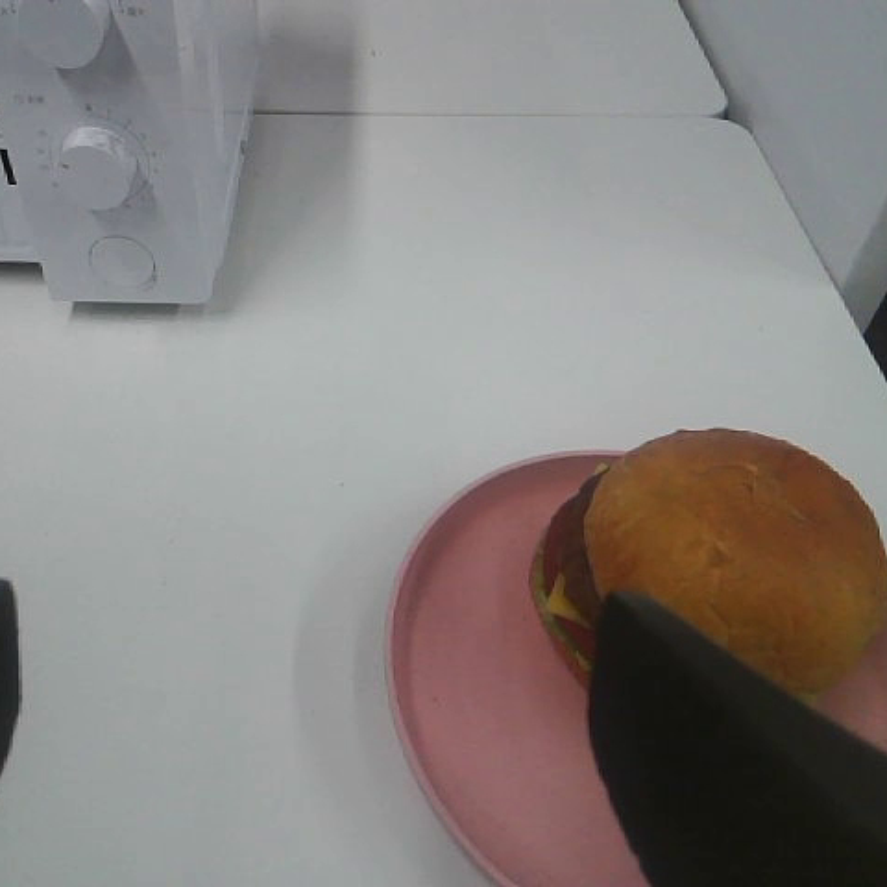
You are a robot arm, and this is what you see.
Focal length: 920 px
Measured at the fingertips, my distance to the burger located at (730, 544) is 0.221 metres.
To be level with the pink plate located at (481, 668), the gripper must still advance 0.202 metres.
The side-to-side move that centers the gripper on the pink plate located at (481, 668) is 0.069 metres to the right.
